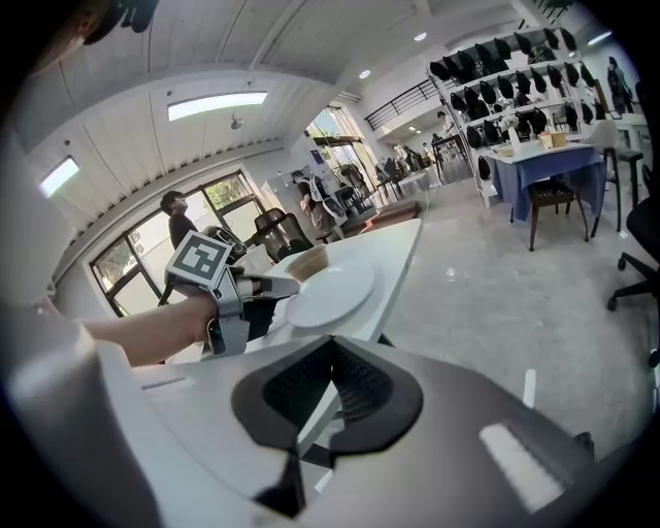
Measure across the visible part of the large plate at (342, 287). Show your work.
Physical size ≈ 16.0 cm
Opposite edges: (287, 318), (374, 270)
Size in the image = √((374 - 287)² + (318 - 270)²) = 99 px
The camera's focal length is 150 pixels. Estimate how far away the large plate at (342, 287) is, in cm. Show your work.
Distance = focal length · physical size / size in the image = 150 · 16.0 / 99 = 24.2 cm
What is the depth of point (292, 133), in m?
2.982
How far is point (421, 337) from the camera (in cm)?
81.3
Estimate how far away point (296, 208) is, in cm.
294.8
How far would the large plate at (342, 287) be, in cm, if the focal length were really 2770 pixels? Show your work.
Distance = focal length · physical size / size in the image = 2770 · 16.0 / 99 = 447.7 cm
